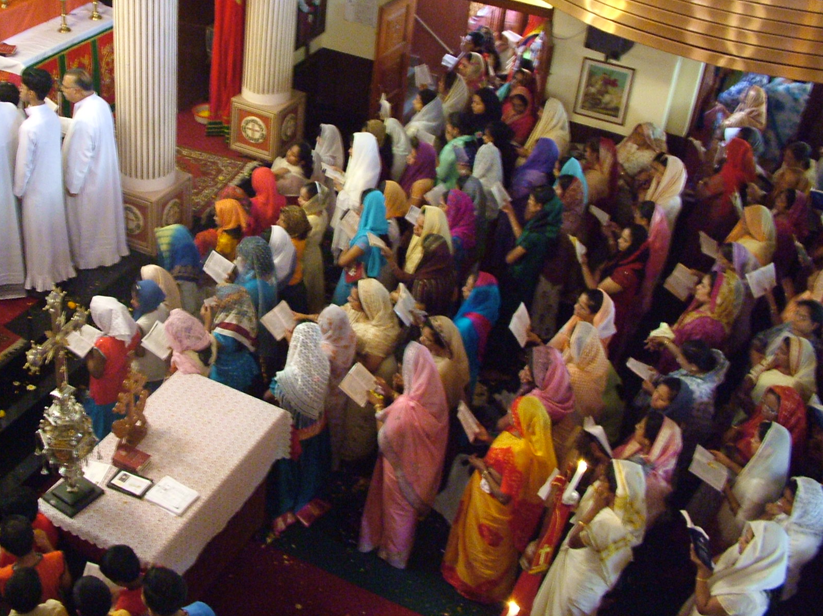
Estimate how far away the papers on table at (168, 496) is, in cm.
476.2
